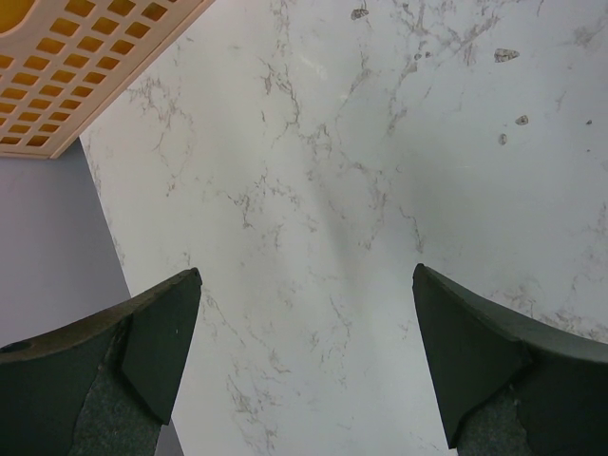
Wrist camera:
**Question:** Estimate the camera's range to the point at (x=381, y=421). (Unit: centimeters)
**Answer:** About 23.9 centimetres.

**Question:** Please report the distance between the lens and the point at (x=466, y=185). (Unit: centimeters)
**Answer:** About 19.8 centimetres.

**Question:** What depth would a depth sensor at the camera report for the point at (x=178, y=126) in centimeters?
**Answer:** About 29.6 centimetres.

